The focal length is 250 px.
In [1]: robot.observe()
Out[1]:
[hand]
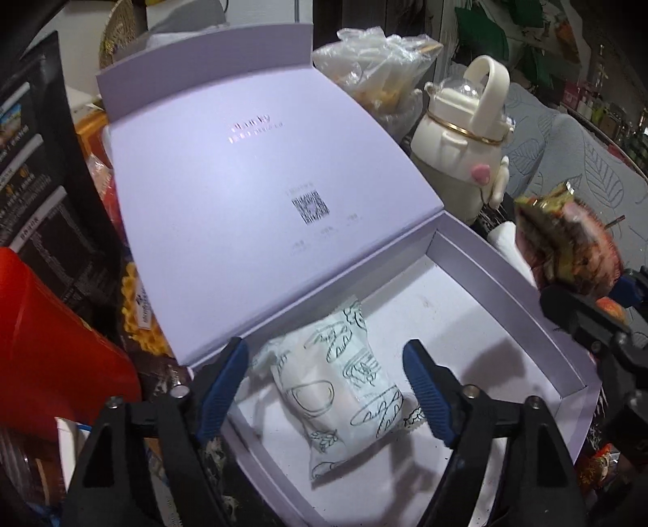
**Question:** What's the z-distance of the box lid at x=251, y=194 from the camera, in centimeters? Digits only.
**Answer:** 14

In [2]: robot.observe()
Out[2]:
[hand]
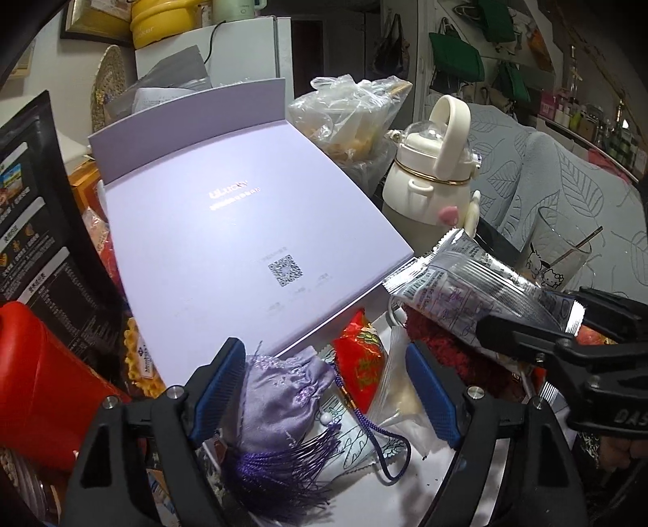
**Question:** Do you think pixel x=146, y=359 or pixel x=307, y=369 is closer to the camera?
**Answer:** pixel x=307, y=369

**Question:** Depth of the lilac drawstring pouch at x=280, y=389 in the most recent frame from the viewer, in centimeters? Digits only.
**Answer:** 11

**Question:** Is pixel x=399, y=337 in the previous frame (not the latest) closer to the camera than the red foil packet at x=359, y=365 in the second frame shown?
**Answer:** No

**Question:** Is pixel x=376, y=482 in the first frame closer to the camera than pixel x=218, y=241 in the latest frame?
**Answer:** Yes

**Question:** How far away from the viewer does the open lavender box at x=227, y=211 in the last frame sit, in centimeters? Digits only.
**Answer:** 18

